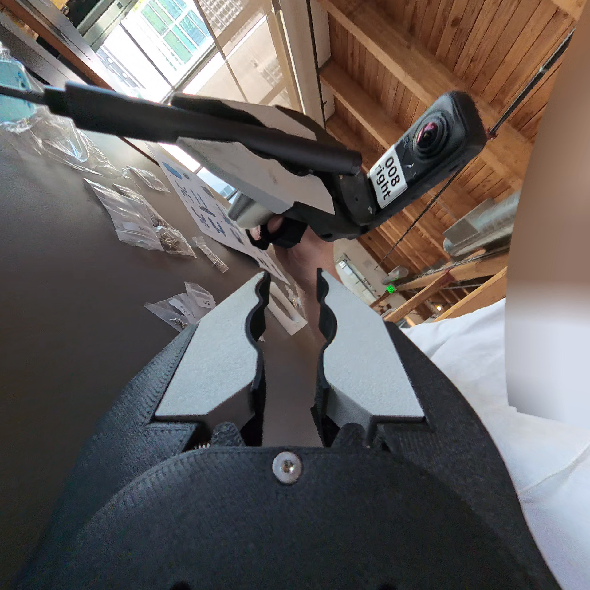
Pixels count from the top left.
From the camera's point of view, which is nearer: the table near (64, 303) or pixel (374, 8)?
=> table near (64, 303)
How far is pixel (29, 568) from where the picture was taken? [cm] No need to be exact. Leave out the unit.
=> 7
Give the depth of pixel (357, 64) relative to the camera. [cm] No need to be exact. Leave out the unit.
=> 365
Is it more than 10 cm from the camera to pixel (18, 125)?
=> Yes.
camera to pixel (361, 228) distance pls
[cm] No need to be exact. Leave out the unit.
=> 20
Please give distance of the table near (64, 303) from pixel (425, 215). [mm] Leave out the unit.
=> 5275
